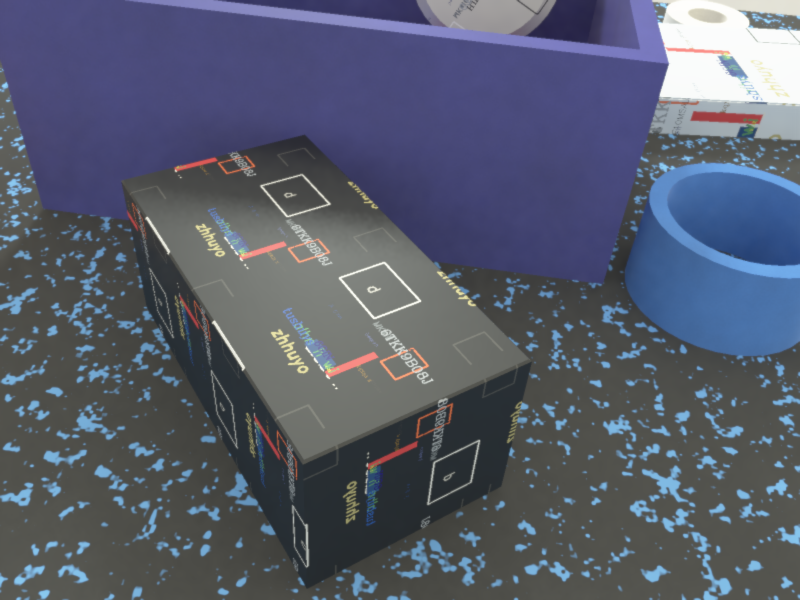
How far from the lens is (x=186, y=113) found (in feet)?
1.233

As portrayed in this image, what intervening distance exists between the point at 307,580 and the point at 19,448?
0.130 meters

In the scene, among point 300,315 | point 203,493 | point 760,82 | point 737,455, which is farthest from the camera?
point 760,82

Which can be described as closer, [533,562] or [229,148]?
[533,562]

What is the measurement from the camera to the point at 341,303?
0.909ft

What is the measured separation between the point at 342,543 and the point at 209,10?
22.8 centimetres

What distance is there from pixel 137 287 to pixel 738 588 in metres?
0.289

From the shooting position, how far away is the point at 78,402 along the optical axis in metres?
0.329

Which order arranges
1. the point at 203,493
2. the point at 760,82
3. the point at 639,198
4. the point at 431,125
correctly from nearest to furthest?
1. the point at 203,493
2. the point at 431,125
3. the point at 639,198
4. the point at 760,82

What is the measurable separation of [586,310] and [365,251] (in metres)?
0.141

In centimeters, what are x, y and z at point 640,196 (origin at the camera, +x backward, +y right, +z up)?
(-47.2, 14.3, 6.2)

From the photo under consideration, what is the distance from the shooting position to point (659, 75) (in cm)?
33.2

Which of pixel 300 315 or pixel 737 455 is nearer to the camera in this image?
pixel 300 315

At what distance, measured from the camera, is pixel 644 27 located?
1.168 feet

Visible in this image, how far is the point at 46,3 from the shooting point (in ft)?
1.146

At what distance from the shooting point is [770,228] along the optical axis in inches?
16.24

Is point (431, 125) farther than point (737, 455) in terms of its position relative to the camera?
Yes

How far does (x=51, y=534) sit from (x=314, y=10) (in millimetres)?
377

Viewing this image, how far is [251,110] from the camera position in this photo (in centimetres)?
37.0

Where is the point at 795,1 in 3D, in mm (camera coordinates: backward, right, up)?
(-997, 498, 375)

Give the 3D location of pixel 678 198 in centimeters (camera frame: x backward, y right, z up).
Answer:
(-40.8, 14.3, 5.2)

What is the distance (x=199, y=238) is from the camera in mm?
300

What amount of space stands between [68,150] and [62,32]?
2.50 inches
